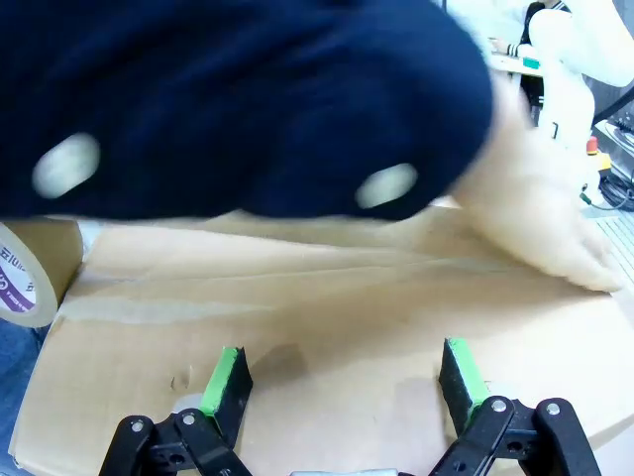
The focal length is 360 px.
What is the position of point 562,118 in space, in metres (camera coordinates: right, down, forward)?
(0.461, -0.235, 0.537)

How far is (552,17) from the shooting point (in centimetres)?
48.7

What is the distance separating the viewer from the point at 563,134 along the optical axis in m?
0.550

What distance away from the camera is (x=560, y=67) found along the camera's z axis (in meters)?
0.512

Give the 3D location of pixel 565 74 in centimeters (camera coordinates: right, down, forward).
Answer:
(46.9, -31.9, 51.0)

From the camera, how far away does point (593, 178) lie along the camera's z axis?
1.995 feet

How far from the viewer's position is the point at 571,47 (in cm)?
46.8

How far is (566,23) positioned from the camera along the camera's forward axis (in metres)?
0.462

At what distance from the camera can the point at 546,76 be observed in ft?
1.769

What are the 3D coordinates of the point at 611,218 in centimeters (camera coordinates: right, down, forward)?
(65.6, -5.6, 60.7)

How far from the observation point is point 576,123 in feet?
1.733

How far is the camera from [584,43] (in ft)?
1.433
